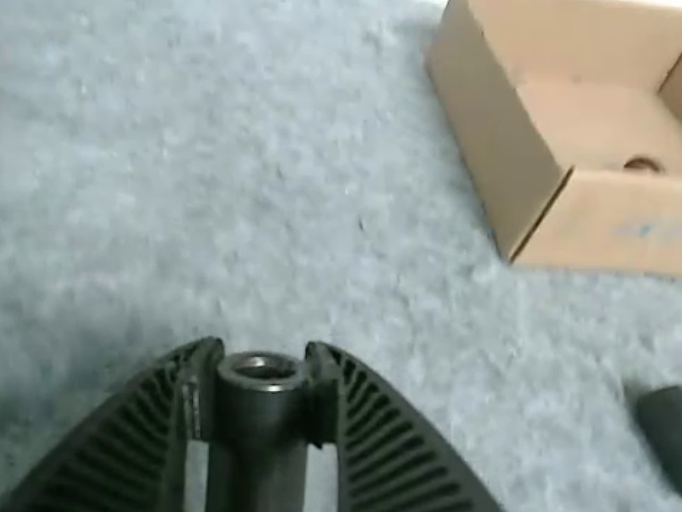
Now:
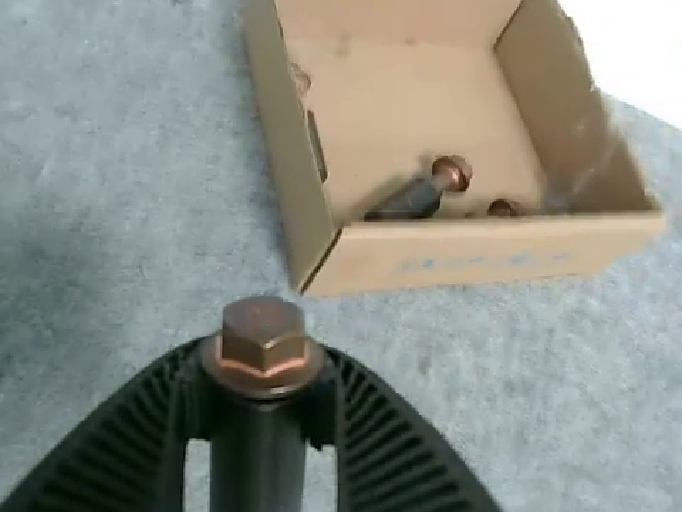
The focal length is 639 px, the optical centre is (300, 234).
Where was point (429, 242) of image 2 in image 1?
[654, 196]
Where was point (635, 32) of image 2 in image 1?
out of view
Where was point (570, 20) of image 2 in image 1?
out of view
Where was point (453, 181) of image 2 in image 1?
hidden
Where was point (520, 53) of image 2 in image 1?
out of view
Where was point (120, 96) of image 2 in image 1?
[327, 100]
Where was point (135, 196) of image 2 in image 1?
[348, 173]
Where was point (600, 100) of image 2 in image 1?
out of view
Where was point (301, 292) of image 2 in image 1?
[512, 259]
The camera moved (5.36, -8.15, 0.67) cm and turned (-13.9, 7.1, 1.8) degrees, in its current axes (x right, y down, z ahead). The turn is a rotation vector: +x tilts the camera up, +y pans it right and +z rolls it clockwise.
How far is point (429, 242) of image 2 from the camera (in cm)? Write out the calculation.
Match in image 1: (654, 196)
Lens distortion: small
Without the rotation = (654, 196) rotated by (13.9, -7.1, -1.8) degrees = (566, 32)
Shift in y = 32 − 242 = -210 px
Pixels from centre = 32 − 234 = -202 px
Depth = (focal length × move down − pixels from centre × move ahead) / shift = (639 × (-8.15) − (-202) × 0.67) / (-210) = (-5207.85 − (-135.34)) / (-210) = -5072.51 / (-210) = 24.2 cm
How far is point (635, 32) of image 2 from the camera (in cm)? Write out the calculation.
Match in image 1: out of view, so can't triangulate
Depth ≈ 36.2 cm
